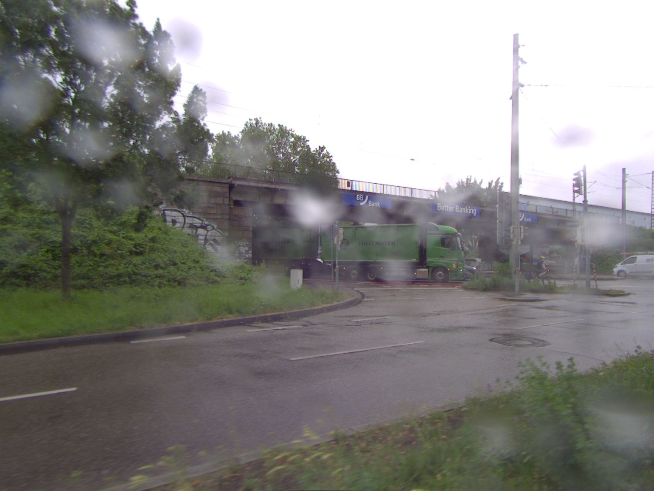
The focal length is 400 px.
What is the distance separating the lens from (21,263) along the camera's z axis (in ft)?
43.5

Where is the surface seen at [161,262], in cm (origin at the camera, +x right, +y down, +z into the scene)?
(-692, 68, 1667)

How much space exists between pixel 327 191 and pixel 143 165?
21241 mm

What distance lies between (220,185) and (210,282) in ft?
40.1

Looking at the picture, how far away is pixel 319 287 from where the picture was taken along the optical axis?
14.8 m

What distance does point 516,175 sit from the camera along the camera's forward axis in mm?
21592

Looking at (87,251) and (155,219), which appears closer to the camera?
(87,251)

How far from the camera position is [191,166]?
13589 millimetres

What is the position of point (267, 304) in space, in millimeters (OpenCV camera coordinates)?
(-1775, 1656, 11817)

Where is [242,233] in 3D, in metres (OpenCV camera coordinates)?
(-5.82, -0.80, 27.62)

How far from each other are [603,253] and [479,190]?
21.3m

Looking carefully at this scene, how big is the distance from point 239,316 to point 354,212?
28.0 m

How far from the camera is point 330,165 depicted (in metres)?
70.3

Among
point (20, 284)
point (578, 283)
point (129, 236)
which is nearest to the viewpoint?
point (20, 284)

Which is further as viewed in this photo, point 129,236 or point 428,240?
point 428,240

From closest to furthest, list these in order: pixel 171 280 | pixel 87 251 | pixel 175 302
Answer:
pixel 175 302, pixel 171 280, pixel 87 251

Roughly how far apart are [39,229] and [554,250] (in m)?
52.7

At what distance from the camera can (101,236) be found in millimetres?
16557

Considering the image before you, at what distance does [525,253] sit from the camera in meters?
51.7

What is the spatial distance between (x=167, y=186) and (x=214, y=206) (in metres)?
14.7

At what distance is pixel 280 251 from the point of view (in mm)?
31063

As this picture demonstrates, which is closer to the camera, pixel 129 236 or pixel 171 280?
pixel 171 280

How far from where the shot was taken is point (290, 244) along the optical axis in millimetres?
30617
